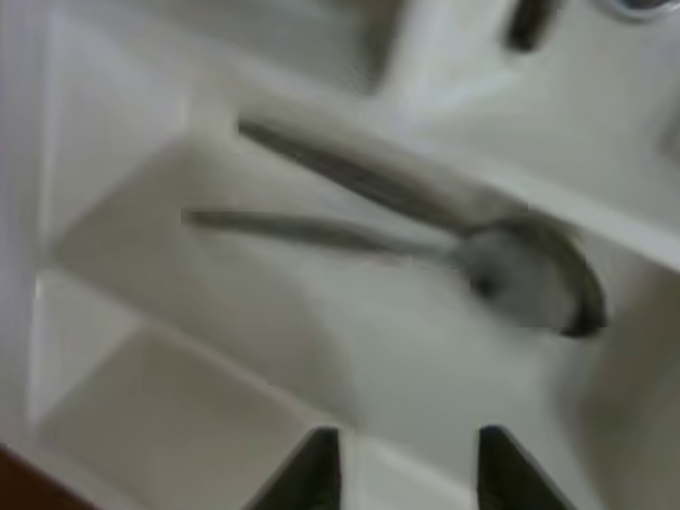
How far does the TCP still need to travel forward to reach the level of the spoons @ (521, 270)?
a) 0.08 meters b) 0.05 meters
a

If I wanted my jaws lined up with the spoons @ (521, 270), how far would I slide sideways?
a) right: 0.03 meters b) left: 0.03 meters
a

